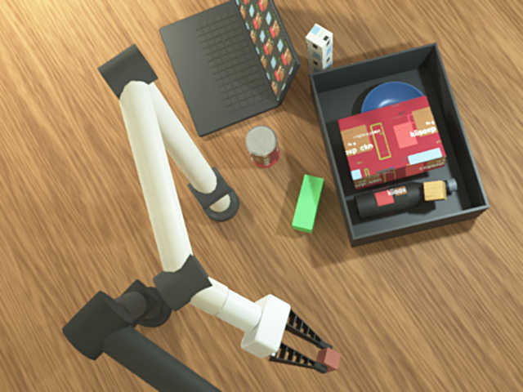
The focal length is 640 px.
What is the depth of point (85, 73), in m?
1.68
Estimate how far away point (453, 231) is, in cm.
149.1
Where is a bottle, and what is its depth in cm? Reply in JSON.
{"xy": [394, 198], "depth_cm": 145.8}
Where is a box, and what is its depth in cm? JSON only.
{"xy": [391, 142], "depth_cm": 143.1}
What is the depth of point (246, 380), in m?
1.46
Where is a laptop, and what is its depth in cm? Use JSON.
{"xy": [231, 62], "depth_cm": 163.1}
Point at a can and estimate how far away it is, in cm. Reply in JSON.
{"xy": [262, 146], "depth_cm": 146.8}
